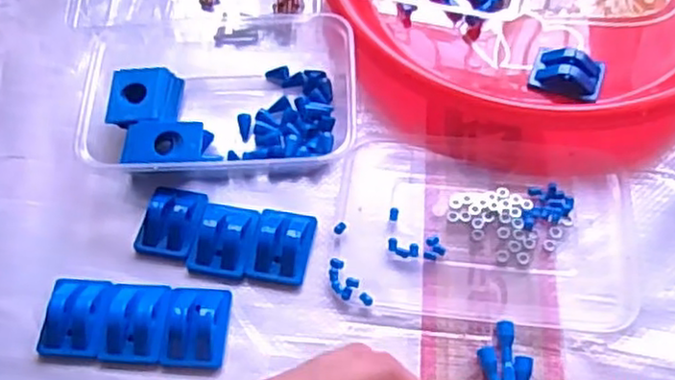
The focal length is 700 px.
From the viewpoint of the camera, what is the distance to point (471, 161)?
17.12 inches

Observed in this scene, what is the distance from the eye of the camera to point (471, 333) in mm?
379

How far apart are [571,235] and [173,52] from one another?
29.9 cm

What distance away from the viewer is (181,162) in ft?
1.362

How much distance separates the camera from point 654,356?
1.206ft

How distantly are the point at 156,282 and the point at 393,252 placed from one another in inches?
5.39

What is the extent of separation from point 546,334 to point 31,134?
0.345 metres

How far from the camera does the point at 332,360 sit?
28.5cm

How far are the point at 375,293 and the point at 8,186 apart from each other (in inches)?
9.50

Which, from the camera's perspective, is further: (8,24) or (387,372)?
(8,24)

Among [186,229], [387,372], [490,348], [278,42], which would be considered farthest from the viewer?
[278,42]

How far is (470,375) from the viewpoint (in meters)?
0.368

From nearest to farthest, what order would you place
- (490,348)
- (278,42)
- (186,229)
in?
(490,348)
(186,229)
(278,42)

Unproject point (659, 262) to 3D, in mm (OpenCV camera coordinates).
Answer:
(180, 41, 394)

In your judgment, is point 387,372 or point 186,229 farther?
point 186,229

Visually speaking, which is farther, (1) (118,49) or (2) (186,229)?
(1) (118,49)

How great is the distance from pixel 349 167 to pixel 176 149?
0.107 meters

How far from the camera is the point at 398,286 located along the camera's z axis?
0.395 metres

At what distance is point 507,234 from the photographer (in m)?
0.402

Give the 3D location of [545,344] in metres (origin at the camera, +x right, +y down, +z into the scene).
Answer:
(0.111, 0.083, 0.374)

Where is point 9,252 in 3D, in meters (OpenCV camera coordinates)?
(-0.194, 0.037, 0.410)

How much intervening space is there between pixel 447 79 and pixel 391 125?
50 mm

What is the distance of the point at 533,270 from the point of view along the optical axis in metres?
0.396
